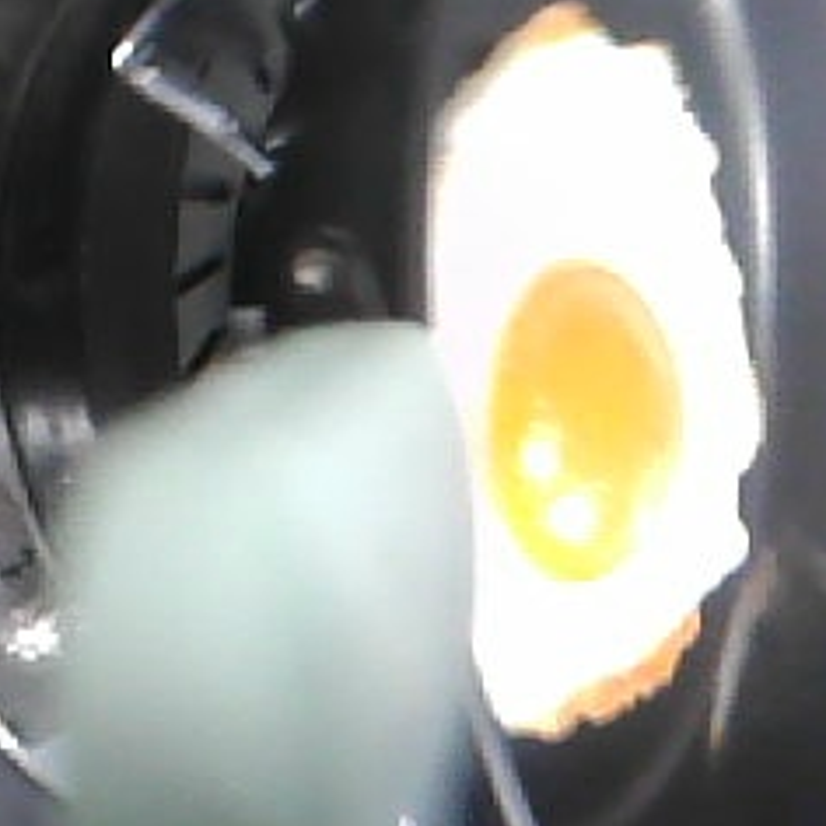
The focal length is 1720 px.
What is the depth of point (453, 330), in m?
0.19
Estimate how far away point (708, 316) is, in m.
0.25
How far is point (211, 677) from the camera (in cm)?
11.7
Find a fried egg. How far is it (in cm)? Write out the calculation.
Location: (586, 288)
Edges: (547, 10), (640, 697)
Span in pixels = sqrt((640 - 547)**2 + (697 - 10)**2) = 693 px
Physical span ~ 9.5 cm
Distance = focal length * physical span / span in pixels = 1720 * 9.5 / 693 = 23.6 cm
